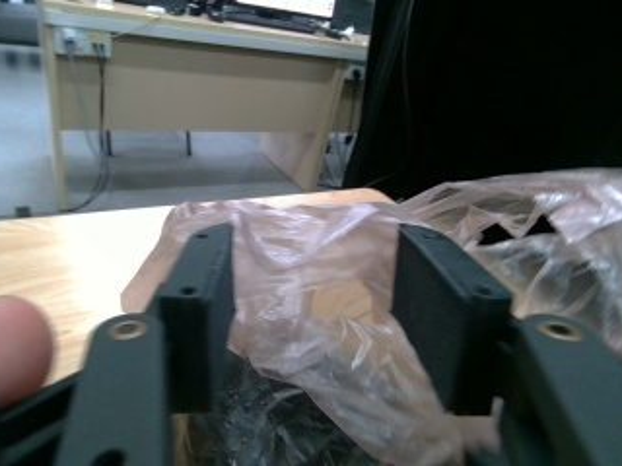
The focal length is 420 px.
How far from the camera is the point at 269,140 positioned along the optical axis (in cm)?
251.9

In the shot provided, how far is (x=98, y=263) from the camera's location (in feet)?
1.347

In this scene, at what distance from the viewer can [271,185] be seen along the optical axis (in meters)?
2.227

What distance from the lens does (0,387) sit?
0.059 metres

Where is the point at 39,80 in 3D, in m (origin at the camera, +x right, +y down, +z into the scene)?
(-1.895, -1.067, 2.790)

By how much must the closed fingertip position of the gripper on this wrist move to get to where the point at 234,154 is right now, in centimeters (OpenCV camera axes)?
(-45.6, -47.1, 234.8)

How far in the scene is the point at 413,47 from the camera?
128.4cm

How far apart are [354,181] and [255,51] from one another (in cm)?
64.5

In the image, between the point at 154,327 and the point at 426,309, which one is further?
the point at 426,309

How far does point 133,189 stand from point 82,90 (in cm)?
54.4

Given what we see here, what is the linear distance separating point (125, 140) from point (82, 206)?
0.751 m

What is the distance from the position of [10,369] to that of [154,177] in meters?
2.075

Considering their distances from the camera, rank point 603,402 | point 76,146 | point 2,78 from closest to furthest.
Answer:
point 603,402 < point 76,146 < point 2,78

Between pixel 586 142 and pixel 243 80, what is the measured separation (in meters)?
1.192

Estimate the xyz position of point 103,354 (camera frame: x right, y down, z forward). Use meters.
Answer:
(-0.031, 0.018, 0.061)

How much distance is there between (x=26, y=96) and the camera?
249.4cm

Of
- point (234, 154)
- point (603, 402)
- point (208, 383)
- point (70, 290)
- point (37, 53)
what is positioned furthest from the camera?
point (37, 53)

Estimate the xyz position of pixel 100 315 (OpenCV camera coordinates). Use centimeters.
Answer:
(-18.5, 7.2, 35.5)

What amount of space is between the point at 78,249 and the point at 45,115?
239.1cm

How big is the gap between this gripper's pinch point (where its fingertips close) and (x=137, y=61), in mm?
1574

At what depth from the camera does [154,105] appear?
1.551 meters

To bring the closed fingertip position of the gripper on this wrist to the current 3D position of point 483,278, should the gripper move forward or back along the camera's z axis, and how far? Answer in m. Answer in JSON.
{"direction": "back", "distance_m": 0.032}

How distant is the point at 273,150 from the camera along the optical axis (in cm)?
249.8

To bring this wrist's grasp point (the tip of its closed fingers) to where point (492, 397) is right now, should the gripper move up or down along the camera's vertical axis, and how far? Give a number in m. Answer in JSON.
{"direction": "down", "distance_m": 0.023}

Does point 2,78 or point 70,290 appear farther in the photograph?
point 2,78

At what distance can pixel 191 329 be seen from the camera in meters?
0.074

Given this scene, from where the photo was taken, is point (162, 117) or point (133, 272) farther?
point (162, 117)
